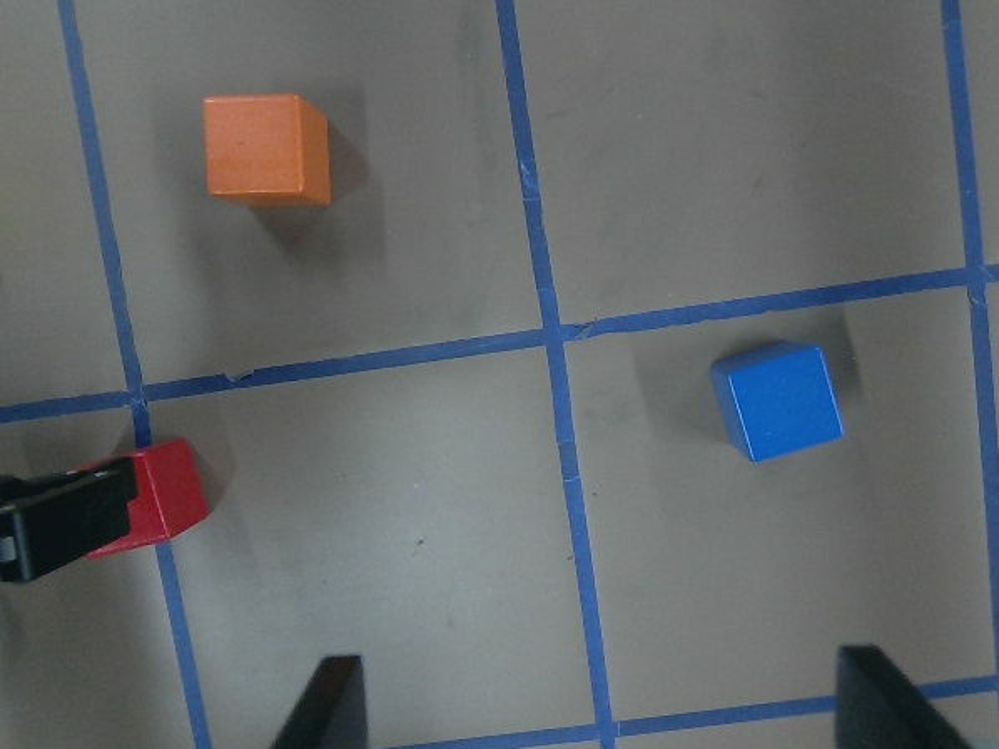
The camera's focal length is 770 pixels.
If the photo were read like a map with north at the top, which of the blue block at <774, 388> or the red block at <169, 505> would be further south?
the red block
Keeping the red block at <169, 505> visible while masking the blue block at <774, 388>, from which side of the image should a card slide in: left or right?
right
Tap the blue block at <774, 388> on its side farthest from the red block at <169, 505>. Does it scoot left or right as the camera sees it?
left
